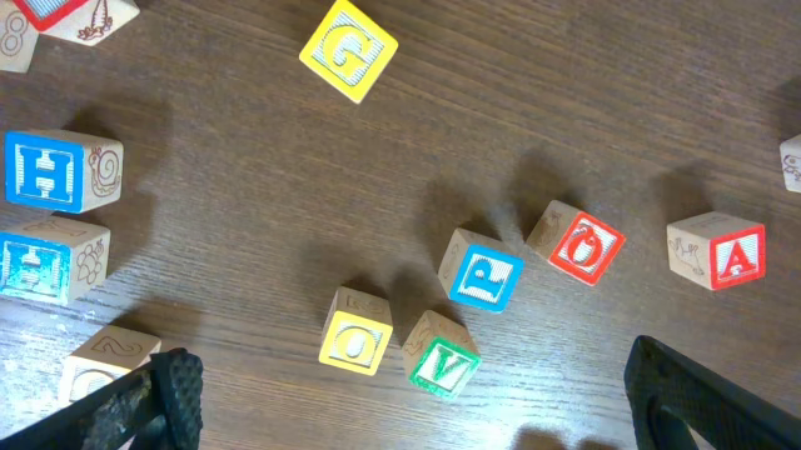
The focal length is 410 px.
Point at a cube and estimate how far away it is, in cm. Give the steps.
Position in the image: (348, 50)
Endpoints: (319, 27), (380, 73)
Size in pixels = √((380 - 319)² + (73 - 27)²) = 76 px
Real size ≈ 3.0 cm
Distance from the camera = focal length × real size / size in pixels = 410 × 3.0 / 76 = 16.2 cm
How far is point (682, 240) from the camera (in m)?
0.225
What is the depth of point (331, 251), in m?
0.221
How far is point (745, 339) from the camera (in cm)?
26.2
